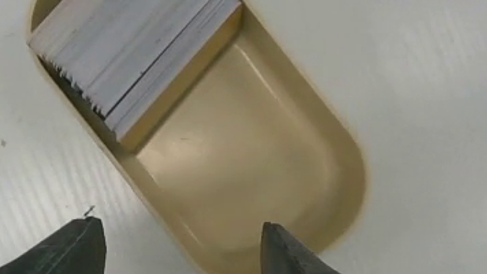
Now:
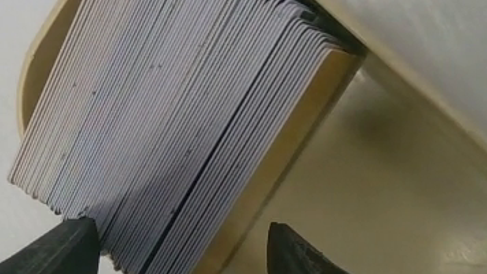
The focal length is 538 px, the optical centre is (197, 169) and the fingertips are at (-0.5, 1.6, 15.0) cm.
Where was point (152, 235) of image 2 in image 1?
[123, 86]
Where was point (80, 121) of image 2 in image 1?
[91, 12]
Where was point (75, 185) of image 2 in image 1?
[80, 49]
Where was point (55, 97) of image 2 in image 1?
out of view
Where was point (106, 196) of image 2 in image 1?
[101, 58]
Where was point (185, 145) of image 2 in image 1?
[157, 35]
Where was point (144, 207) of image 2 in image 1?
[123, 68]
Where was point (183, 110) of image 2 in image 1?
[161, 15]
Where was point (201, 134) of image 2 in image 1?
[168, 30]
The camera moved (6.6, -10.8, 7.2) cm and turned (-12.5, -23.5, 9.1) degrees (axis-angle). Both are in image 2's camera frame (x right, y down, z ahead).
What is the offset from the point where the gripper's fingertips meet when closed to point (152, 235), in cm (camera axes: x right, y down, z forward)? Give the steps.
Same point in image 1: (123, 86)
Lens distortion: small
With the camera's turn undone = (123, 86) rotated by (12.5, 23.5, -9.1) degrees = (326, -50)
Disparity in y = -50 − 235 = -285 px
Pixels from centre = -50 − 169 = -219 px
Depth = (focal length × move down − pixels from centre × move ahead) ÷ disparity = (538 × (-10.8) − (-219) × 7.2) ÷ (-285) = (-5810.4 − (-1576.8)) ÷ (-285) = -4233.6 ÷ (-285) = 14.9 cm
Right of the camera = (x − centre x) × depth ÷ focal length = (152 − 197) × 14.9 ÷ 538 = -1.2 cm
Down from the camera = (y − centre y) × depth ÷ focal length = (235 − 169) × 14.9 ÷ 538 = 1.8 cm
Offset = (right, down, depth) − fingertips = (-1.2, 1.8, 14.9) − (-0.5, 1.6, 15.0) = (-0.7, 0.2, -0.1) cm
If I closed now, would that point be between the fingertips? yes
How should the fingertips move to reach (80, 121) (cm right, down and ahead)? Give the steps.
Same point in image 1: (91, 12)
Lens distortion: small
With the camera's turn undone = (91, 12) rotated by (12.5, 23.5, -9.1) degrees = (279, -123)
Disparity in y = -123 − 121 = -244 px
Pixels from centre = -123 − 169 = -292 px
Depth = (focal length × move down − pixels from centre × move ahead) ÷ disparity = (538 × (-10.8) − (-292) × 7.2) ÷ (-244) = (-5810.4 − (-2102.4)) ÷ (-244) = -3708 ÷ (-244) = 15.2 cm
Right of the camera = (x − centre x) × depth ÷ focal length = (80 − 197) × 15.2 ÷ 538 = -3.3 cm
Down from the camera = (y − centre y) × depth ÷ focal length = (121 − 169) × 15.2 ÷ 538 = -1.4 cm
Offset = (right, down, depth) − fingertips = (-3.3, -1.4, 15.2) − (-0.5, 1.6, 15.0) = (-2.8, -3.0, 0.2) cm
If I closed now, would that point be between the fingertips? no
